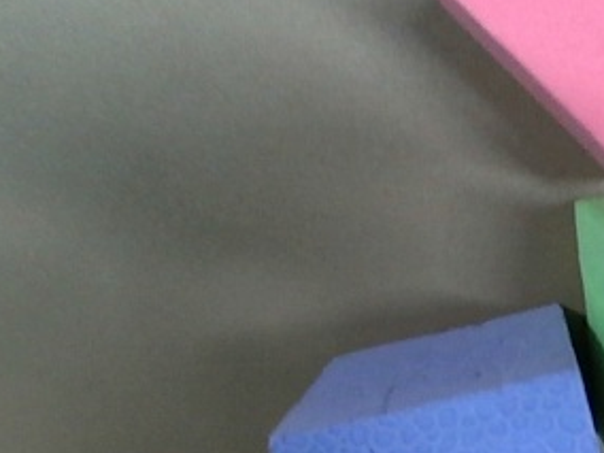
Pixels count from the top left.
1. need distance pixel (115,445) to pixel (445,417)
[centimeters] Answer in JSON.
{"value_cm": 11.3}
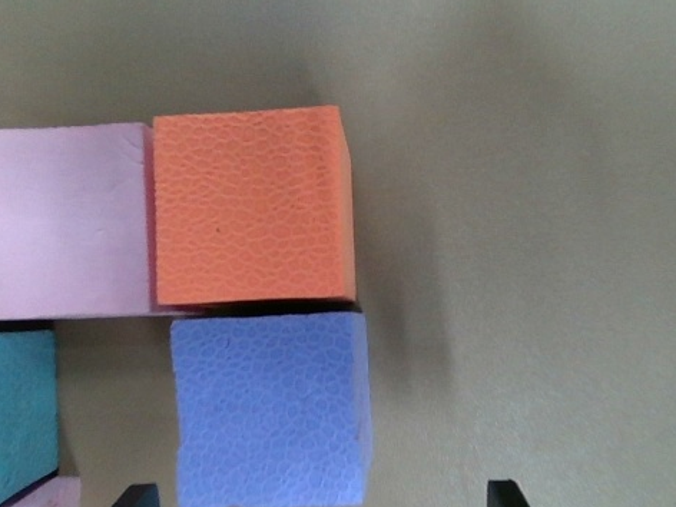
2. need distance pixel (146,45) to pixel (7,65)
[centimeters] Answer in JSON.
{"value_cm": 6.1}
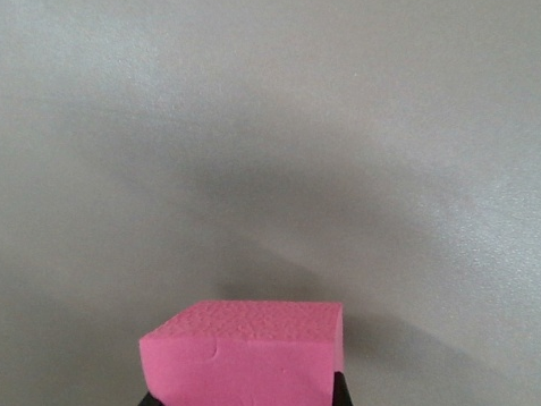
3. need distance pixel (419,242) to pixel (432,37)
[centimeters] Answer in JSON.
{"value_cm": 9.3}
